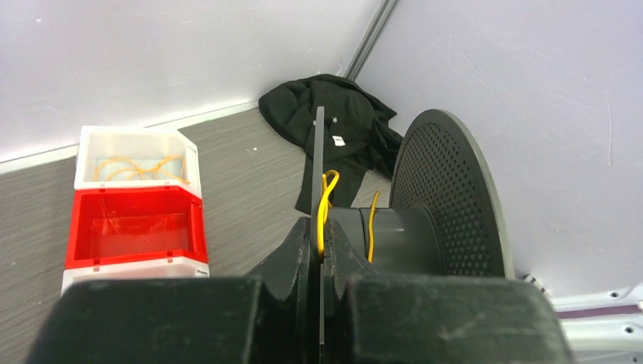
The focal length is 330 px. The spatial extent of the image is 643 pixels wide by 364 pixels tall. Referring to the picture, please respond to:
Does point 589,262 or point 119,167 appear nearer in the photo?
point 119,167

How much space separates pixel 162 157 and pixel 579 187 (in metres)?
0.84

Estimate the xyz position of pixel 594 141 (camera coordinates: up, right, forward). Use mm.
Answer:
(82, 526, 624)

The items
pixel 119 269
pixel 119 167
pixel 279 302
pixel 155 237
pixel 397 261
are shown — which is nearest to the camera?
pixel 279 302

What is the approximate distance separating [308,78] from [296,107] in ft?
0.47

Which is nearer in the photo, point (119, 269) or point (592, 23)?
point (119, 269)

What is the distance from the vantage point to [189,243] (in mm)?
552

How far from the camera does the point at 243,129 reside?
0.75 m

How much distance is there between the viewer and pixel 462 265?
13.4 cm

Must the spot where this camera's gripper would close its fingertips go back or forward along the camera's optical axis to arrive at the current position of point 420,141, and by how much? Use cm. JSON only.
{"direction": "forward", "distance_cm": 3.8}

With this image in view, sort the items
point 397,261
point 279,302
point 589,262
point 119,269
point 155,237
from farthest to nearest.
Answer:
point 589,262, point 155,237, point 119,269, point 397,261, point 279,302

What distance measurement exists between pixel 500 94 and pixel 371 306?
2.684 feet

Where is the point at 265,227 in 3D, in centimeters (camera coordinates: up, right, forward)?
(-8.4, -10.8, 63.2)

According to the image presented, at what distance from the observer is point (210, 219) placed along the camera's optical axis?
0.60 metres

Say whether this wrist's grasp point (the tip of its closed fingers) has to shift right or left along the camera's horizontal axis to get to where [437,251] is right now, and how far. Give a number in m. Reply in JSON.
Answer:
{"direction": "right", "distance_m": 0.059}

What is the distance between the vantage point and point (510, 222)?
80.1 cm

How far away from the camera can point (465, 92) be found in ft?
2.54

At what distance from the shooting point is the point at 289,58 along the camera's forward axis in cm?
78.5

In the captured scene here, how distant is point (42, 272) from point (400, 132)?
842 mm

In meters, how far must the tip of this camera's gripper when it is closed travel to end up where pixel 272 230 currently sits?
0.50

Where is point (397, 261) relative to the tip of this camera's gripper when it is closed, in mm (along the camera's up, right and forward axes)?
(-20, 40, 13)

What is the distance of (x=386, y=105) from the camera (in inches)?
37.59

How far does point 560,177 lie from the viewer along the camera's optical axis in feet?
2.25

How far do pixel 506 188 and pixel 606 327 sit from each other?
1.654 ft

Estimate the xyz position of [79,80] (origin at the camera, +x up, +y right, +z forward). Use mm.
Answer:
(165, -385, 515)

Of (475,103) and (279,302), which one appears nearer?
(279,302)

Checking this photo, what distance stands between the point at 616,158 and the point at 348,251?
751 millimetres
